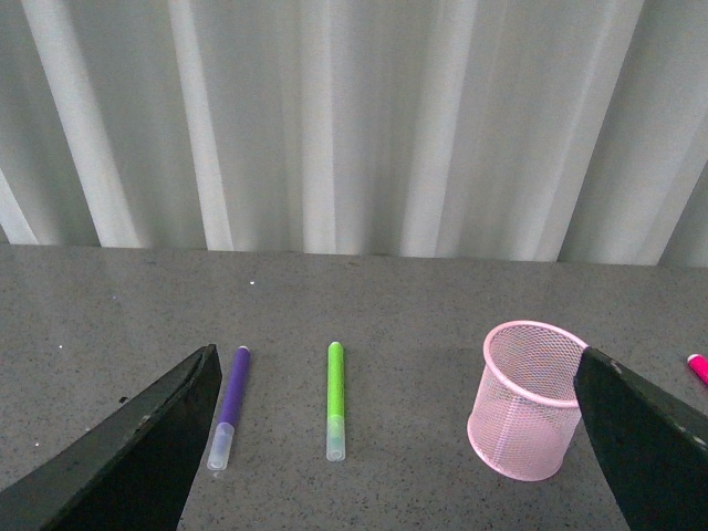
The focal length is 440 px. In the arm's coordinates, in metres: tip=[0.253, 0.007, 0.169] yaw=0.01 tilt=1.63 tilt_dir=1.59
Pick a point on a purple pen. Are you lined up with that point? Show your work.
Purple pen: pixel (227, 405)
Where the gripper would land if lowered straight down: below the picture
Error right in the picture ≈ -0.119 m
Error up in the picture ≈ 0.223 m
Picture right, in the arm's axes = (cos(yaw), sin(yaw)) = (cos(0.01), sin(0.01)) = (1.000, 0.010)
Picture up, in the arm's axes = (-sin(yaw), cos(yaw)) = (-0.010, 1.000)
Move = error right × picture right + error up × picture up = -0.119 × (1.000, 0.010) + 0.223 × (-0.010, 1.000) = (-0.121, 0.222) m
New position = tip + move = (0.253, 0.007) + (-0.121, 0.222) = (0.132, 0.229) m
Length of the move = √((-0.121)² + 0.222²) = 0.253 m
Lined up (within 0.02 m)? 0.253 ≥ 0.02, so no
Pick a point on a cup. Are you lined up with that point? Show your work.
Cup: pixel (526, 403)
Where the gripper would land if lowered straight down: below the picture
Error right in the picture ≈ 0.117 m
Error up in the picture ≈ 0.157 m
Picture right, in the arm's axes = (cos(yaw), sin(yaw)) = (cos(0.01), sin(0.01)) = (1.000, 0.010)
Picture up, in the arm's axes = (-sin(yaw), cos(yaw)) = (-0.010, 1.000)
Move = error right × picture right + error up × picture up = 0.117 × (1.000, 0.010) + 0.157 × (-0.010, 1.000) = (0.115, 0.158) m
New position = tip + move = (0.253, 0.007) + (0.115, 0.158) = (0.368, 0.165) m
Length of the move = √(0.115² + 0.158²) = 0.195 m
Lined up (within 0.02 m)? 0.195 ≥ 0.02, so no
